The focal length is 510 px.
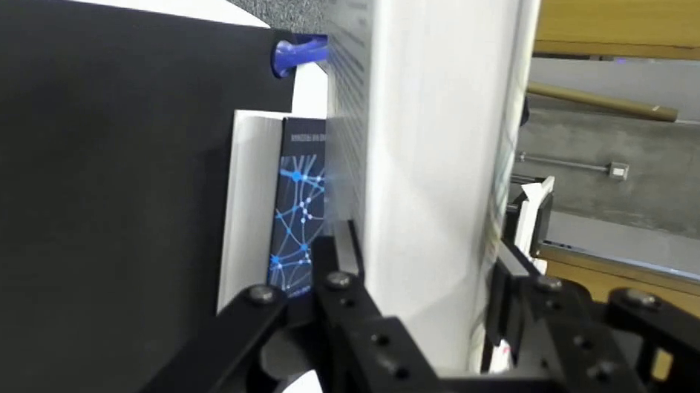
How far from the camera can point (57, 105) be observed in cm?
25.4

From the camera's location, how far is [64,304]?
282mm

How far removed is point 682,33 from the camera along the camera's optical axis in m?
3.171

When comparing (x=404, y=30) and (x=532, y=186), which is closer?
(x=404, y=30)

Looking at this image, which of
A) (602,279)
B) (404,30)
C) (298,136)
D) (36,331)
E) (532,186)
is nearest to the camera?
(404,30)

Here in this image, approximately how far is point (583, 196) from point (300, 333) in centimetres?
334.9

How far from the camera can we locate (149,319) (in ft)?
1.130

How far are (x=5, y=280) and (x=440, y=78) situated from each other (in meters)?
0.244

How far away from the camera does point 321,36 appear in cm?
46.2

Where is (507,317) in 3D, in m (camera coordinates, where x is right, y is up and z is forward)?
(0.042, -0.032, 0.140)

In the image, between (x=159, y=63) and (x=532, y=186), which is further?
(x=532, y=186)

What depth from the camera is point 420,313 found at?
0.149 m

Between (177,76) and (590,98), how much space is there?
3507 mm

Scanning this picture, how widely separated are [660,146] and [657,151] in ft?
0.103

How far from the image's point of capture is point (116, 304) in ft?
1.037

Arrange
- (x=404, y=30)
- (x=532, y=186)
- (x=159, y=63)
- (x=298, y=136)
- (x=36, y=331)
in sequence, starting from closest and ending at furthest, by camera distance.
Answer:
(x=404, y=30) < (x=36, y=331) < (x=159, y=63) < (x=298, y=136) < (x=532, y=186)

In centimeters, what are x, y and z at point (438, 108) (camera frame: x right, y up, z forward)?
(2.2, 2.2, 13.0)

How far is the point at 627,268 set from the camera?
3.484m

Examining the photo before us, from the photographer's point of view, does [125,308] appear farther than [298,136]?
No

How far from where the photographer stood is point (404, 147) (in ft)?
0.433

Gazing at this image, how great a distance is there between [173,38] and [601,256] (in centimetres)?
370.8

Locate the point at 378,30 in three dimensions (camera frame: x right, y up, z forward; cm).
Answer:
(0.7, 3.9, 12.1)

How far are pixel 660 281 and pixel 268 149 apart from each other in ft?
12.237
